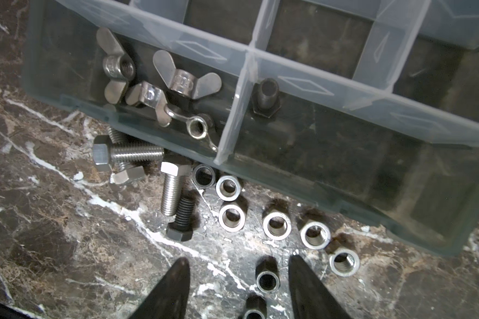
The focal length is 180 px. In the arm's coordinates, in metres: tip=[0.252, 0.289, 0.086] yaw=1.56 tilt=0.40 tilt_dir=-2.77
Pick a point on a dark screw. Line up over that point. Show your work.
Dark screw: pixel (266, 94)
Going straight down, the gripper lands at: (250, 212)
Offset right in the picture ≈ 0.012 m
Offset up in the picture ≈ 0.088 m
Picture right, in the arm's axes = (cos(yaw), sin(yaw)) = (cos(1.56), sin(1.56)) = (0.011, 1.000)
Picture up, in the arm's axes = (-sin(yaw), cos(yaw)) = (-1.000, 0.011)
Move = offset right × picture right + offset up × picture up = 0.012 × (0.011, 1.000) + 0.088 × (-1.000, 0.011) = (-0.088, 0.013) m
New position = tip + move = (0.252, 0.289) + (-0.088, 0.013) = (0.164, 0.302) m
Distance to move = √((-0.088)² + 0.013²) = 0.089 m
Lined up before the move (within 0.02 m)? 0.089 ≥ 0.02, so no
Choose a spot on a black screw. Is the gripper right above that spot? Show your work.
Black screw: pixel (183, 218)
Going straight down, the gripper lands at: (250, 212)
Offset right in the picture ≈ -0.058 m
Offset up in the picture ≈ -0.002 m
Picture right, in the arm's axes = (cos(yaw), sin(yaw)) = (cos(1.56), sin(1.56)) = (0.011, 1.000)
Picture up, in the arm's axes = (-sin(yaw), cos(yaw)) = (-1.000, 0.011)
Move = offset right × picture right + offset up × picture up = -0.058 × (0.011, 1.000) + (-0.002) × (-1.000, 0.011) = (0.001, -0.058) m
New position = tip + move = (0.252, 0.289) + (0.001, -0.058) = (0.253, 0.231) m
Distance to move = √(0.001² + (-0.058)²) = 0.058 m
Lined up (within 0.02 m)? 0.058 ≥ 0.02, so no
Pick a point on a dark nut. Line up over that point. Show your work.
Dark nut: pixel (267, 279)
Going straight down, the gripper lands at: (250, 212)
Offset right in the picture ≈ 0.016 m
Offset up in the picture ≈ -0.057 m
Picture right, in the arm's axes = (cos(yaw), sin(yaw)) = (cos(1.56), sin(1.56)) = (0.011, 1.000)
Picture up, in the arm's axes = (-sin(yaw), cos(yaw)) = (-1.000, 0.011)
Move = offset right × picture right + offset up × picture up = 0.016 × (0.011, 1.000) + (-0.057) × (-1.000, 0.011) = (0.057, 0.015) m
New position = tip + move = (0.252, 0.289) + (0.057, 0.015) = (0.309, 0.304) m
Distance to move = √(0.057² + 0.015²) = 0.059 m
Lined up before the move (within 0.02 m)? 0.059 ≥ 0.02, so no
